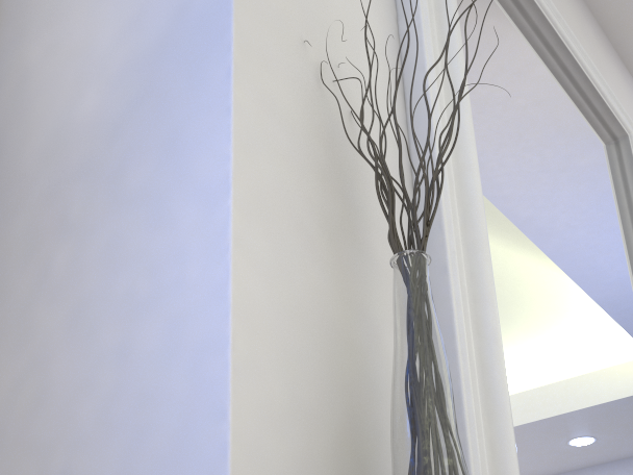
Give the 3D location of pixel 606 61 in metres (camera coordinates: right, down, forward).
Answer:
(0.58, -0.35, 1.85)

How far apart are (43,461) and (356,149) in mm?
334

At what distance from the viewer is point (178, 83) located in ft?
2.33

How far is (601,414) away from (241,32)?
25.7 inches

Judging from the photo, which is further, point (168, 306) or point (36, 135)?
point (36, 135)

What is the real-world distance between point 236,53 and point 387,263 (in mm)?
209

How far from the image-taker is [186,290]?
0.61 m

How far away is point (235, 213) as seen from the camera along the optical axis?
0.62 m

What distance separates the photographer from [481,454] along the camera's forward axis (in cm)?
73

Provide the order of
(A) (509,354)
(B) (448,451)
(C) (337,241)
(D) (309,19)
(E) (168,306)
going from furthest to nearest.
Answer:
(A) (509,354) > (D) (309,19) > (C) (337,241) > (E) (168,306) > (B) (448,451)

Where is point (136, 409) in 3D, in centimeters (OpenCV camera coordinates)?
(-11, 11, 59)

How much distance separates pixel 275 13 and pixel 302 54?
0.04 m

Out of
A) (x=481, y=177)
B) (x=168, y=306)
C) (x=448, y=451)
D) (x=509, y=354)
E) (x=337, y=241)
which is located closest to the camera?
(x=448, y=451)

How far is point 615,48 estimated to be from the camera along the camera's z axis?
77.7 inches

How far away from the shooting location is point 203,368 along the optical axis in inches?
22.4

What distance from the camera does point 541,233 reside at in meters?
1.11

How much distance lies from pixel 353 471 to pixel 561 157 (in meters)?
0.80

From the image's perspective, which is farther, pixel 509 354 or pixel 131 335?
pixel 509 354

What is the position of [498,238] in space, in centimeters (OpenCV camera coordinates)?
(19, 0, 98)

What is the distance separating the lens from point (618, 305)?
1302 mm

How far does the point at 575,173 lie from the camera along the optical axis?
1334 mm

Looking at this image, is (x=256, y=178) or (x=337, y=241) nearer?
(x=256, y=178)

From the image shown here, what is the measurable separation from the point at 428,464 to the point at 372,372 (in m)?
0.13
